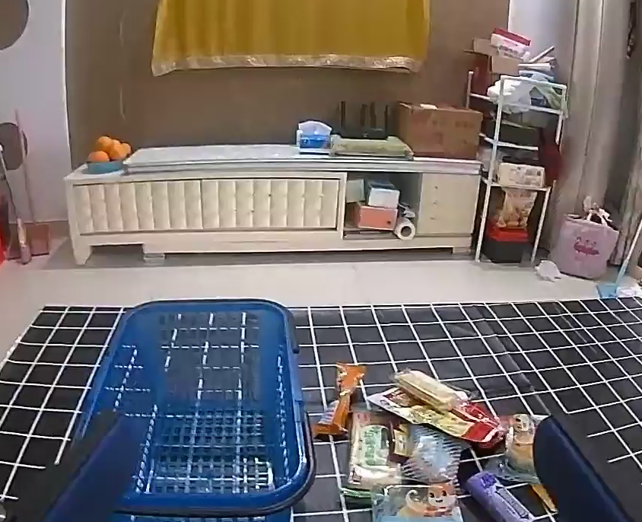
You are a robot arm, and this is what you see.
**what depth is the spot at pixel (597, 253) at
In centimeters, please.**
177.4 cm

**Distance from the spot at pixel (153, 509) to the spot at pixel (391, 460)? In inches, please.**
9.9 in

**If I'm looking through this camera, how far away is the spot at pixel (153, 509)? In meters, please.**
0.246 m

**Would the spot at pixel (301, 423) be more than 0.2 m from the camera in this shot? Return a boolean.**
True

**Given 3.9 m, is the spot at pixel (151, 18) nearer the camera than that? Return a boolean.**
True

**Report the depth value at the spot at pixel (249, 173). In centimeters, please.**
170.9 cm

